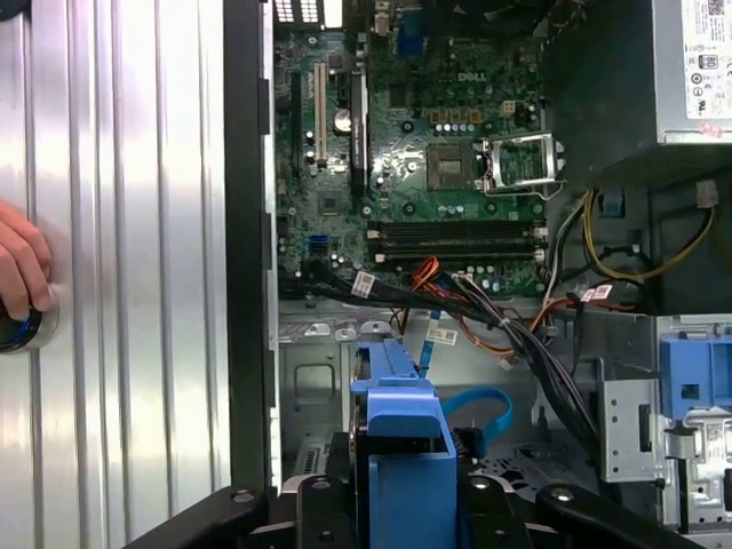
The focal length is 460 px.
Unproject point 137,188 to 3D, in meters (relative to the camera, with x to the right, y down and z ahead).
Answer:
(-0.210, -0.085, 0.421)

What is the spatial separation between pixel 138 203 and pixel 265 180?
226 millimetres

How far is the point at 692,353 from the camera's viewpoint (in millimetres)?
263

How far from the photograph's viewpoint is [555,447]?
415 millimetres

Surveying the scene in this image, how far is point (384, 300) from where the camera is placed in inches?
13.50

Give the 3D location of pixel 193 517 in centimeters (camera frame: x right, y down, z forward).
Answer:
(-3.7, 5.2, 9.8)

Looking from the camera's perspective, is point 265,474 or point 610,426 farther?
point 610,426

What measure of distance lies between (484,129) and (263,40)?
23.6cm

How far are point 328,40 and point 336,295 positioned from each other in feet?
0.79

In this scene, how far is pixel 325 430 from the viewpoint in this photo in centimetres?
42.0

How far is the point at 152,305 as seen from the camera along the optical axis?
42.1 centimetres

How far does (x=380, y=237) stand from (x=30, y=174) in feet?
1.08

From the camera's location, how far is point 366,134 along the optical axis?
34.7 centimetres

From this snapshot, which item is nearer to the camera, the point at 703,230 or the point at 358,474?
the point at 358,474

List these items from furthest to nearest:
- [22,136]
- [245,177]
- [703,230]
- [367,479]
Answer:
[22,136] → [703,230] → [245,177] → [367,479]

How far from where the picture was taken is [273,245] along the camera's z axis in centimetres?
25.7

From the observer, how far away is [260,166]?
0.25 meters

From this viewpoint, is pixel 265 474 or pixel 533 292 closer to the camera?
pixel 265 474

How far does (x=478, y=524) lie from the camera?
9.3 cm

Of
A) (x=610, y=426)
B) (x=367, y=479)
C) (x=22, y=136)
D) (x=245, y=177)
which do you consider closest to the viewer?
(x=367, y=479)

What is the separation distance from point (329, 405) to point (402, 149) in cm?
24.5

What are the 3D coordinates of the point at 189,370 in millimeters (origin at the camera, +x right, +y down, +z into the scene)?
(-162, 84, 422)

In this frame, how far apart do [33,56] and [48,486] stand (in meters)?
0.40
